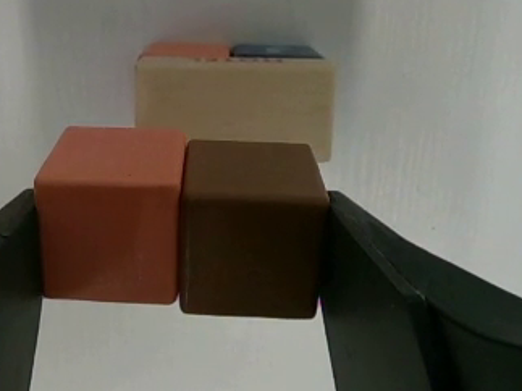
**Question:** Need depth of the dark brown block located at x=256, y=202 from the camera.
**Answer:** 5.0in

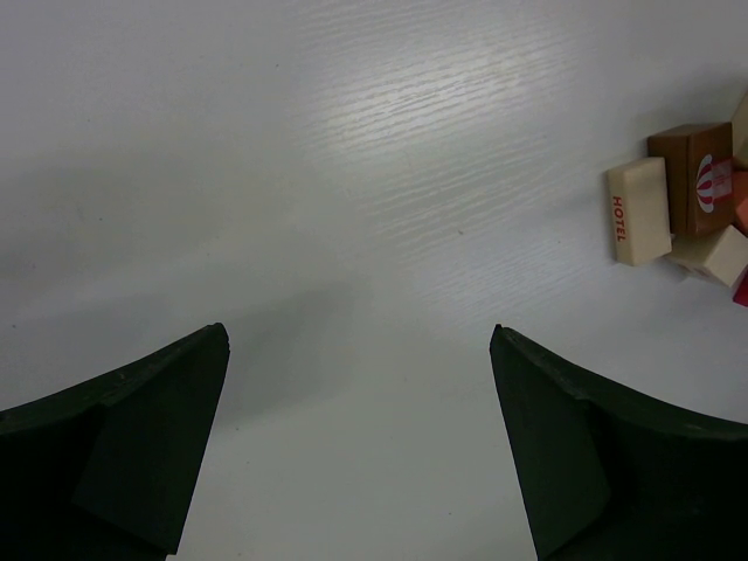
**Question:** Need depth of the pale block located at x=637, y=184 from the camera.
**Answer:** 10.3in

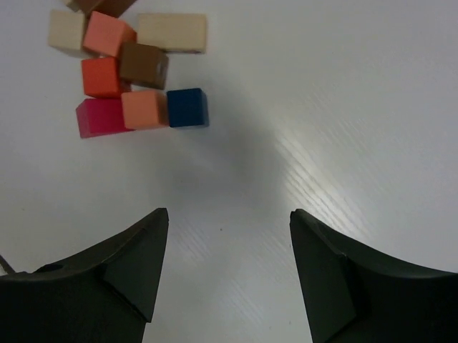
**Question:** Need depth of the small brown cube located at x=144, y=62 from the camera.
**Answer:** 9.0in

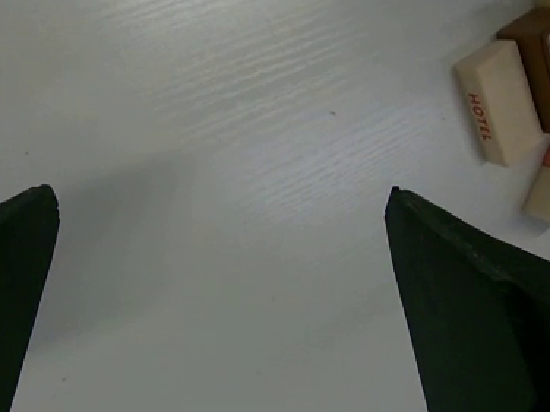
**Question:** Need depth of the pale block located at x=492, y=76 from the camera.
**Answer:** 11.1in

